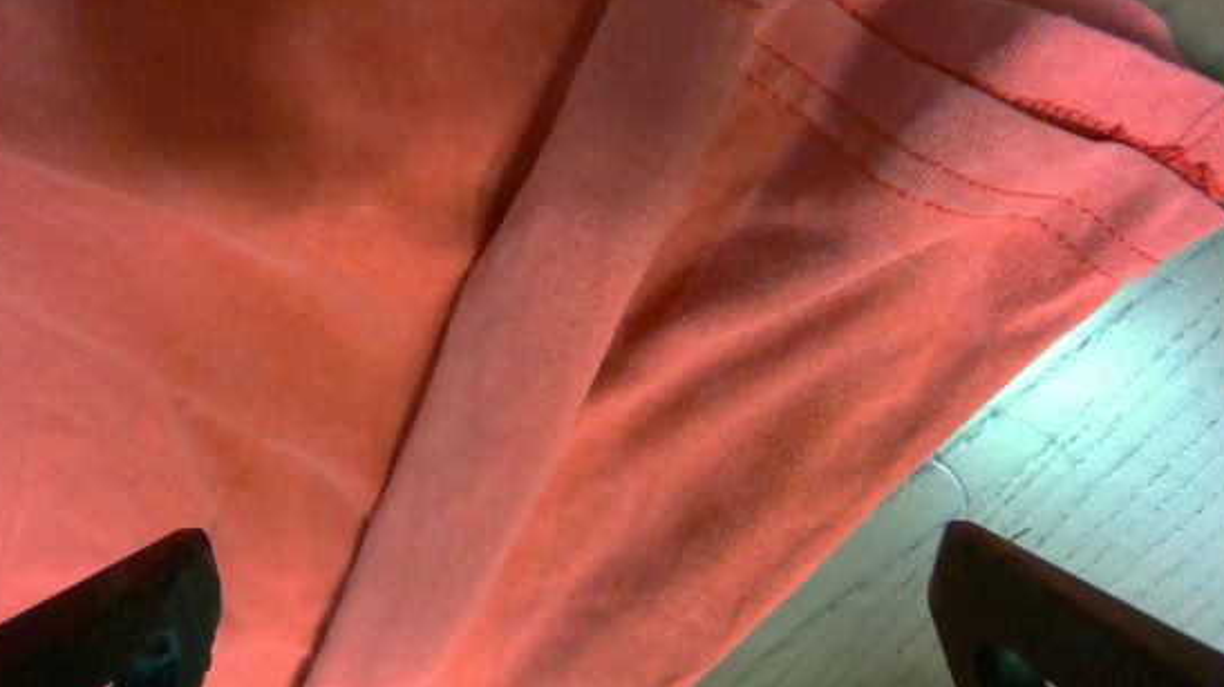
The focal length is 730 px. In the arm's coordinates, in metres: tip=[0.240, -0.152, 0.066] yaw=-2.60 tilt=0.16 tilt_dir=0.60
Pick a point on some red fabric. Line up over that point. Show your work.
Red fabric: at (513, 240)
Where the gripper would land: (625, 333)
Gap right in the picture ~ -0.023 m
Gap up in the picture ~ 0.023 m
Picture right, in the arm's axes = (cos(yaw), sin(yaw)) = (cos(-2.60), sin(-2.60)) = (-0.857, -0.516)
Picture up, in the arm's axes = (-sin(yaw), cos(yaw)) = (0.516, -0.857)
Move = gap right * picture right + gap up * picture up = -0.023 * (-0.857, -0.516) + 0.023 * (0.516, -0.857) = (0.032, -0.008) m
New position = tip + move = (0.240, -0.152) + (0.032, -0.008) = (0.272, -0.160) m
Distance to move = sqrt(0.032**2 + (-0.008)**2) = 0.033 m
Already lined up (within 0.02 m)? 0.033 >= 0.02, so no
